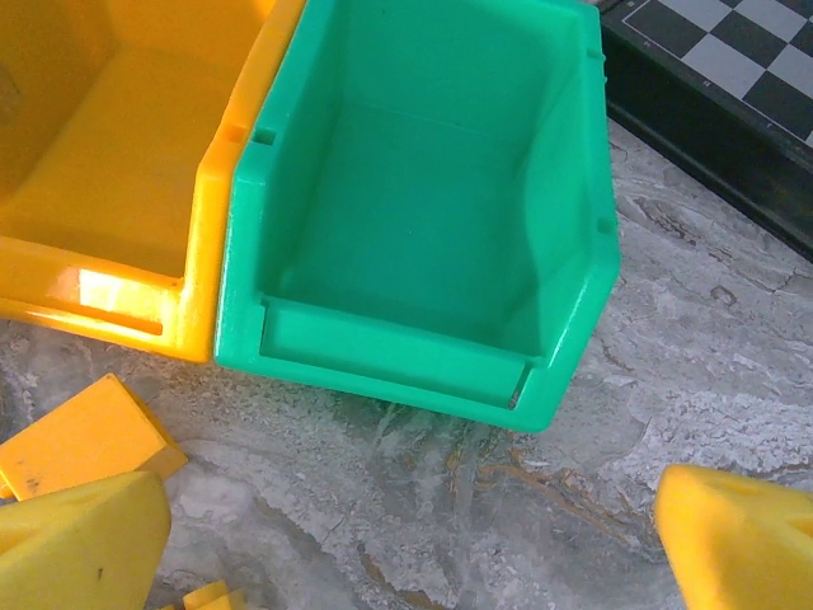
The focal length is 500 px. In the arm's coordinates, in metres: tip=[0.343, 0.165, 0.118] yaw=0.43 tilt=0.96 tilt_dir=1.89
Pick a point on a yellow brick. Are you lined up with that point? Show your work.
Yellow brick: at (103, 435)
Going straight down, the gripper lands at: (371, 537)
Error right in the image ≈ -0.086 m
Error up in the image ≈ 0.026 m
Image right, in the arm's axes = (cos(yaw), sin(yaw)) = (cos(0.43), sin(0.43)) = (0.909, 0.417)
Image up, in the arm's axes = (-sin(yaw), cos(yaw)) = (-0.417, 0.909)
Move = error right × image right + error up × image up = -0.086 × (0.909, 0.417) + 0.026 × (-0.417, 0.909) = (-0.089, -0.012) m
Goal = tip + move = (0.343, 0.165) + (-0.089, -0.012) = (0.254, 0.153) m
Distance to move = √((-0.089)² + (-0.012)²) = 0.090 m
Lined up (within 0.02 m)? 0.090 ≥ 0.02, so no
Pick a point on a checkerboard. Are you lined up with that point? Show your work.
Checkerboard: at (746, 47)
Going straight down, the gripper lands at: (371, 537)
Error right in the image ≈ 0.215 m
Error up in the image ≈ 0.263 m
Image right, in the arm's axes = (cos(yaw), sin(yaw)) = (cos(0.43), sin(0.43)) = (0.909, 0.417)
Image up, in the arm's axes = (-sin(yaw), cos(yaw)) = (-0.417, 0.909)
Move = error right × image right + error up × image up = 0.215 × (0.909, 0.417) + 0.263 × (-0.417, 0.909) = (0.086, 0.329) m
Goal = tip + move = (0.343, 0.165) + (0.086, 0.329) = (0.429, 0.494) m
Distance to move = √(0.086² + 0.329²) = 0.340 m
Lined up (within 0.02 m)? 0.340 ≥ 0.02, so no
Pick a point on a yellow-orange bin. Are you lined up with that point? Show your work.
Yellow-orange bin: at (131, 98)
Going straight down, the gripper lands at: (371, 537)
Error right in the image ≈ -0.126 m
Error up in the image ≈ 0.196 m
Image right, in the arm's axes = (cos(yaw), sin(yaw)) = (cos(0.43), sin(0.43)) = (0.909, 0.417)
Image up, in the arm's axes = (-sin(yaw), cos(yaw)) = (-0.417, 0.909)
Move = error right × image right + error up × image up = -0.126 × (0.909, 0.417) + 0.196 × (-0.417, 0.909) = (-0.196, 0.126) m
Goal = tip + move = (0.343, 0.165) + (-0.196, 0.126) = (0.147, 0.291) m
Distance to move = √((-0.196)² + 0.126²) = 0.233 m
Lined up (within 0.02 m)? 0.233 ≥ 0.02, so no
